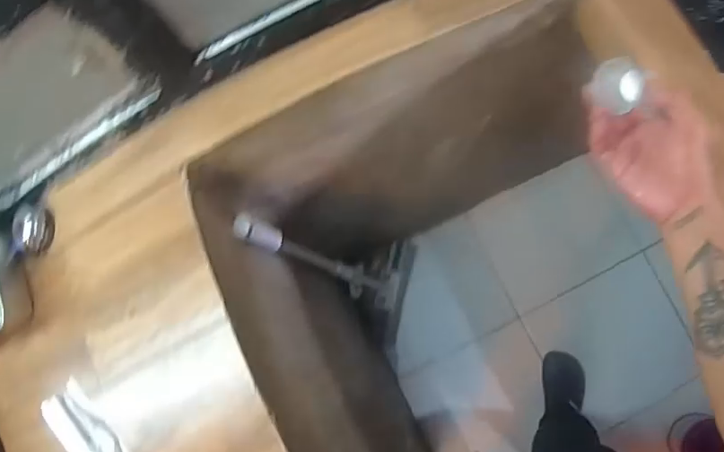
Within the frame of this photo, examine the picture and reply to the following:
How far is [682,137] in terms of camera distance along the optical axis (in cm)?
44.6

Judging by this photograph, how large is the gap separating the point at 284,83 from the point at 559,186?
103.2cm

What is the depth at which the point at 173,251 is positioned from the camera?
69.0 centimetres

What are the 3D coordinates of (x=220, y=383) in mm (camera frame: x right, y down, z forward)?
(-180, 184, 638)

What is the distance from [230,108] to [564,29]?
0.482 m

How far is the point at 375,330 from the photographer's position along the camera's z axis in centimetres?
139.7

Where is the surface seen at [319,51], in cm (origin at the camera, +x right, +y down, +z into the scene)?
(-6.4, -22.1, 69.2)

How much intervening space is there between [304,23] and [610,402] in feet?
4.087

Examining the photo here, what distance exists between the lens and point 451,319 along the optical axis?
148.3cm

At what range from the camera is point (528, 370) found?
140.2cm

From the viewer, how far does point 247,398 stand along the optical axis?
24.68 inches

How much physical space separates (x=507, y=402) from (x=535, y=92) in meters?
0.882

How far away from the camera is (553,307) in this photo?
4.730 ft

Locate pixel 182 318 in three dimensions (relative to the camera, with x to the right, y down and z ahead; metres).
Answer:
(-0.232, 0.112, 0.667)

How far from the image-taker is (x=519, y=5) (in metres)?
0.663

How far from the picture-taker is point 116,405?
0.668m
